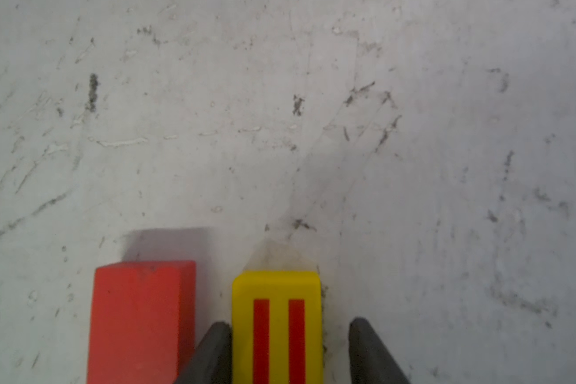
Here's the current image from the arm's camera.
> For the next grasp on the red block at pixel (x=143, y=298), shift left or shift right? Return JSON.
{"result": "left"}
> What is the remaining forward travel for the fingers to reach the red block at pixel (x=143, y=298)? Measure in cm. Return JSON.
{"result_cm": 0.6}
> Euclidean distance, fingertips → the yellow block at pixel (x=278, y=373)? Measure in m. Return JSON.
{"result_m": 0.010}
